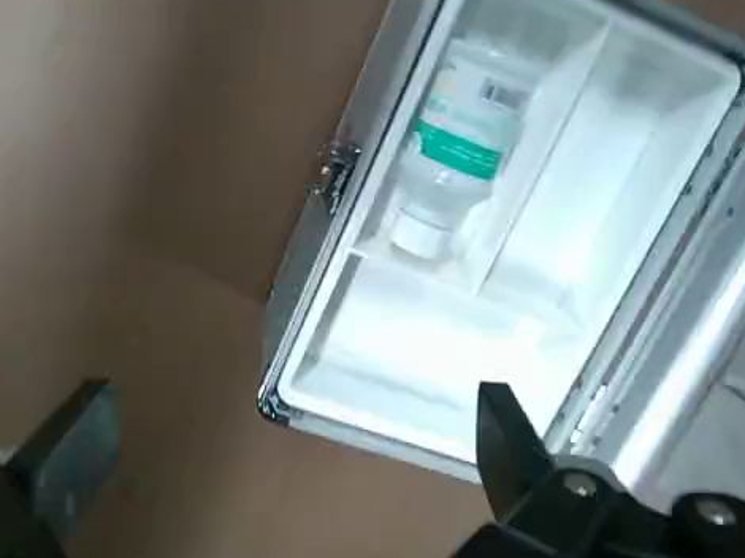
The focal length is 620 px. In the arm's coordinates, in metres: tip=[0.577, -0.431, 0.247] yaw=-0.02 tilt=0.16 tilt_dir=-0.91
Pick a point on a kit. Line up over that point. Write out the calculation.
Kit: pixel (536, 232)
Spot straight below the gripper: (287, 175)
Gap right in the picture ≈ 0.131 m
Gap up in the picture ≈ -0.014 m
Picture right, in the arm's axes = (cos(yaw), sin(yaw)) = (cos(-0.02), sin(-0.02)) = (1.000, -0.020)
Picture up, in the arm's axes = (-sin(yaw), cos(yaw)) = (0.020, 1.000)
Move = gap right · picture right + gap up · picture up = 0.131 · (1.000, -0.020) + (-0.014) · (0.020, 1.000) = (0.131, -0.017) m
Goal = tip + move = (0.577, -0.431) + (0.131, -0.017) = (0.708, -0.448) m
Length of the move = √(0.131² + (-0.017)²) = 0.132 m
Lined up before the move (within 0.02 m)? 0.132 ≥ 0.02, so no
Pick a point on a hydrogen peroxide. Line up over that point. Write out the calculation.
Hydrogen peroxide: pixel (457, 141)
Spot straight below the gripper: (287, 175)
Gap right in the picture ≈ 0.073 m
Gap up in the picture ≈ 0.042 m
Picture right, in the arm's axes = (cos(yaw), sin(yaw)) = (cos(-0.02), sin(-0.02)) = (1.000, -0.020)
Picture up, in the arm's axes = (-sin(yaw), cos(yaw)) = (0.020, 1.000)
Move = gap right · picture right + gap up · picture up = 0.073 · (1.000, -0.020) + 0.042 · (0.020, 1.000) = (0.074, 0.041) m
Goal = tip + move = (0.577, -0.431) + (0.074, 0.041) = (0.651, -0.390) m
Length of the move = √(0.074² + 0.041²) = 0.085 m
Lined up before the move (within 0.02 m)? 0.085 ≥ 0.02, so no
